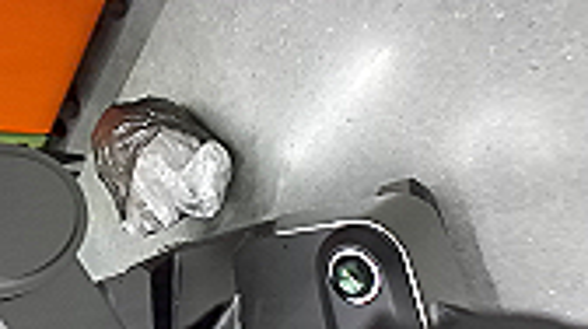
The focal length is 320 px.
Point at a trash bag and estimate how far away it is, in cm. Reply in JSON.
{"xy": [162, 159], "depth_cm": 64.7}
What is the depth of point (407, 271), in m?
0.30
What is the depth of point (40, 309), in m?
0.28
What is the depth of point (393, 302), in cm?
29.6
